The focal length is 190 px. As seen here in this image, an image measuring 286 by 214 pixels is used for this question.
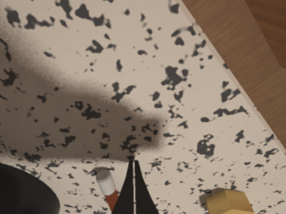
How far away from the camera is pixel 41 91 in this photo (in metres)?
0.085

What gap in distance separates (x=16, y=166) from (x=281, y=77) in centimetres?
130.1

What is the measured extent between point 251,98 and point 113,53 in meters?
1.266

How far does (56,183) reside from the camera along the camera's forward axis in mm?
123

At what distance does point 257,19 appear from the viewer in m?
0.900

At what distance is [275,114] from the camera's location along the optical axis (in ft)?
4.046

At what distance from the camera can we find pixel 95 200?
13.4 cm

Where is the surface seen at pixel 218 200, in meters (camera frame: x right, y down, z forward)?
(0.049, 0.061, 0.127)

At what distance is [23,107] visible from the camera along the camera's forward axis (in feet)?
0.293

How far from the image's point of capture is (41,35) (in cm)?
7.2

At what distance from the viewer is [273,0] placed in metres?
0.675

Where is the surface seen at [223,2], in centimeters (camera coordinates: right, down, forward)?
(35.6, -46.4, 88.2)

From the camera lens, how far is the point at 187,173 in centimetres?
11.9

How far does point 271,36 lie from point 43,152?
41.56 inches

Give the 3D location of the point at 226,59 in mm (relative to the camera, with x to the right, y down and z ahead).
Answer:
(432, -245, 1029)

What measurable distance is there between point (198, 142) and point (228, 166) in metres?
0.029
